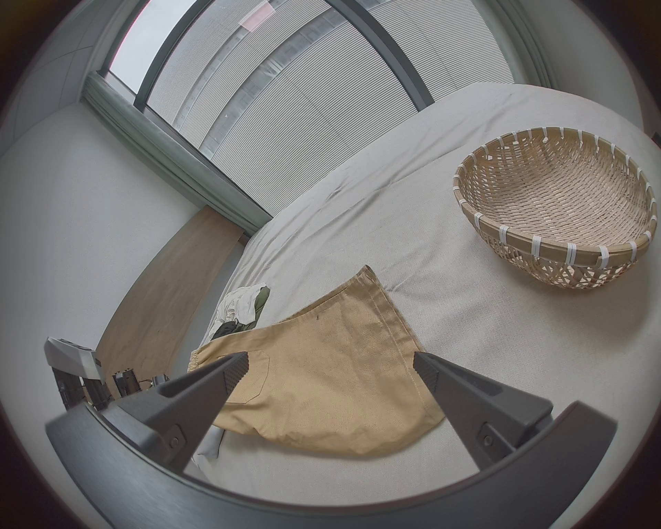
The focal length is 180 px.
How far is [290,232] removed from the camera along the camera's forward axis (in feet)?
2.49

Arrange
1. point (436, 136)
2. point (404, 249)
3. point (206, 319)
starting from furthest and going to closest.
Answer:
1. point (206, 319)
2. point (436, 136)
3. point (404, 249)

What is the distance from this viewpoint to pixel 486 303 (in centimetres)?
15.4

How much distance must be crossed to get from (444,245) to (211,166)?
1.54 meters

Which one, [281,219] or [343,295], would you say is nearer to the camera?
[343,295]

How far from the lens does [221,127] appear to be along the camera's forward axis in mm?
942

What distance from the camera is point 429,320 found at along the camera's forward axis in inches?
7.73

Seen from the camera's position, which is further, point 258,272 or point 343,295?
point 258,272

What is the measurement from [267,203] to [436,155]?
1.26 metres

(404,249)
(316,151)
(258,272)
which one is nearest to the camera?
(404,249)

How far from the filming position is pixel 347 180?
71.1 cm

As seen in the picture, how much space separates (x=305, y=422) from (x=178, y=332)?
95.3cm

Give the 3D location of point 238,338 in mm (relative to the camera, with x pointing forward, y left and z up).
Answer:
(358, 208, -165)

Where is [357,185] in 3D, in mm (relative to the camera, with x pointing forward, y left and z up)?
(594, -95, 279)

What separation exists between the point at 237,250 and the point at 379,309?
1389 mm

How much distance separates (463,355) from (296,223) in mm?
750

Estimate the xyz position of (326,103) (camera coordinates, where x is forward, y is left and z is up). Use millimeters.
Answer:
(866, 23, 990)

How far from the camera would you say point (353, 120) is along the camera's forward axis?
92.5 centimetres

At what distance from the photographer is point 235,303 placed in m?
0.59

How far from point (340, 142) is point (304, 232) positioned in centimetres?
79.7

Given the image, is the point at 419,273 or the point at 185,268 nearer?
the point at 419,273

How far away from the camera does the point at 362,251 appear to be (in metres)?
0.36

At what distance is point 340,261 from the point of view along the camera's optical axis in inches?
15.50
